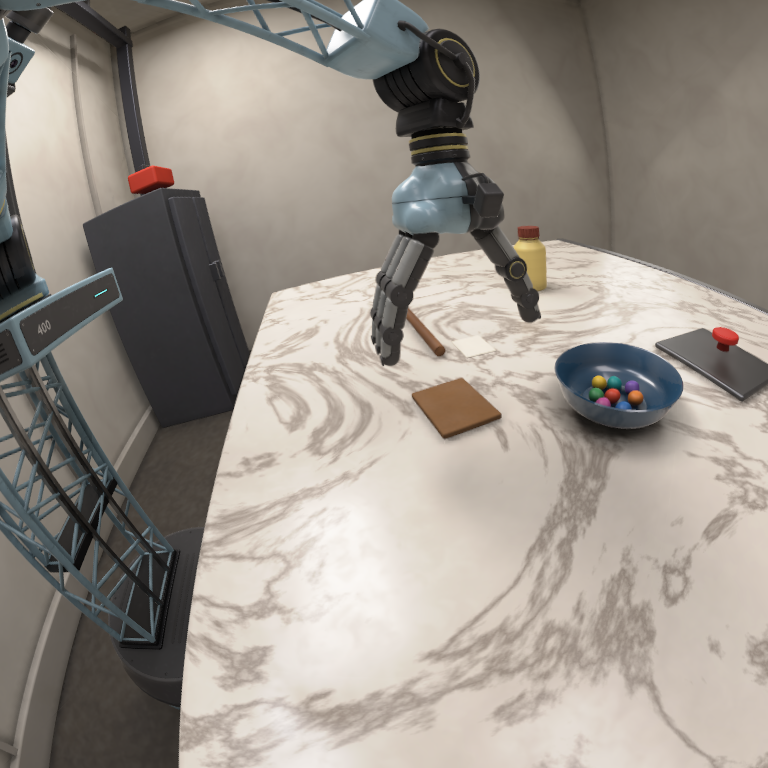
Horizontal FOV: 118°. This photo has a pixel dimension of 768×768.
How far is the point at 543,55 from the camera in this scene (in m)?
2.325

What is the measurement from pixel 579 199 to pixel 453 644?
3.995m

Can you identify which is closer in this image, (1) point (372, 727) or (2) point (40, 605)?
(1) point (372, 727)

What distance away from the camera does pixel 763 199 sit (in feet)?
4.696

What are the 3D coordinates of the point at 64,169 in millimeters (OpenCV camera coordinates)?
(-1920, -1289, 1390)

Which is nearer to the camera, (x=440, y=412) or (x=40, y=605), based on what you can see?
(x=440, y=412)

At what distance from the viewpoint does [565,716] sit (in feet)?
0.558

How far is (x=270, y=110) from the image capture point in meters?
2.294

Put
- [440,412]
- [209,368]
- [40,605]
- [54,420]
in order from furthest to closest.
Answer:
[209,368]
[40,605]
[54,420]
[440,412]

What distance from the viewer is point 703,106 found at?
155.4cm

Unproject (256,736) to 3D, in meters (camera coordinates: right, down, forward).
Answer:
(-0.099, 0.275, 0.187)

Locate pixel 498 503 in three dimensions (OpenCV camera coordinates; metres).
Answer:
(0.122, 0.127, 0.370)

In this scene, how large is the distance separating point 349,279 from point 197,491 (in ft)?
4.118

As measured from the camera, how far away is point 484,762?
155 millimetres

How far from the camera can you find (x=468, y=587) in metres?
0.292

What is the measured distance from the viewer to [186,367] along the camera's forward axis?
209.3 centimetres

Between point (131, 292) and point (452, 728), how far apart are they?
7.755ft

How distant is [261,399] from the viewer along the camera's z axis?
0.660 metres

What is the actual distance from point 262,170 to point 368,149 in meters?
0.864

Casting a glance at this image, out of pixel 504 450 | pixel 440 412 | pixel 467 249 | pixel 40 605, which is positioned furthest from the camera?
pixel 467 249

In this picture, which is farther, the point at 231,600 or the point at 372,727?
the point at 231,600

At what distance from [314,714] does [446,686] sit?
0.344 feet

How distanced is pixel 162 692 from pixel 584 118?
473.9 centimetres
